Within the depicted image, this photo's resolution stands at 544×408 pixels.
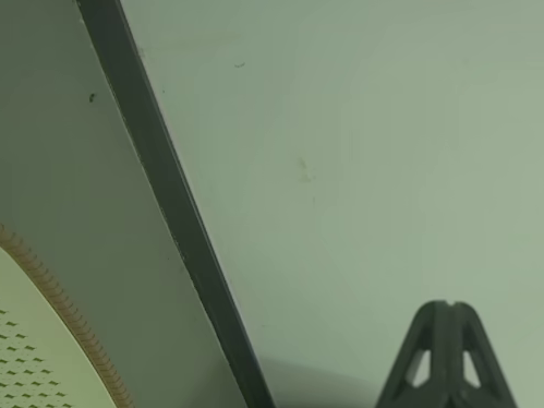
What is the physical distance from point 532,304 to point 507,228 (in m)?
0.10

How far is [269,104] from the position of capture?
60.1 centimetres

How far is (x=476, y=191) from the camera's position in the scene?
20.49 inches

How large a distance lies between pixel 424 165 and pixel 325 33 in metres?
0.15

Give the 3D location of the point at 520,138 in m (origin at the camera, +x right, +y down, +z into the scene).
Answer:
(0.234, -0.069, 0.484)

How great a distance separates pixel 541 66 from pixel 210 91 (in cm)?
34.1

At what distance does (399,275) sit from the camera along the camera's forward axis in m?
0.59

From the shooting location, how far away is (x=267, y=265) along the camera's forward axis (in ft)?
2.21

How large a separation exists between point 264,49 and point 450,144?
20.8cm

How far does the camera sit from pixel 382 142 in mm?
553

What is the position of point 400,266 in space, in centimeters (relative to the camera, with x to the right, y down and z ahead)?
(14.2, 6.8, 58.8)

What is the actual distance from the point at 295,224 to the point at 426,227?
0.15 m

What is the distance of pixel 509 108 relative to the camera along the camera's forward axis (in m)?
0.48

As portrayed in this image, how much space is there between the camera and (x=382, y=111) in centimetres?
54.3

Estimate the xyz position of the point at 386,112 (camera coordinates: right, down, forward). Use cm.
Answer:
(11.4, -9.2, 54.0)

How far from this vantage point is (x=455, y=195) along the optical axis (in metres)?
0.53

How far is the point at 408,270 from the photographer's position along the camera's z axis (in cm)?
58.4
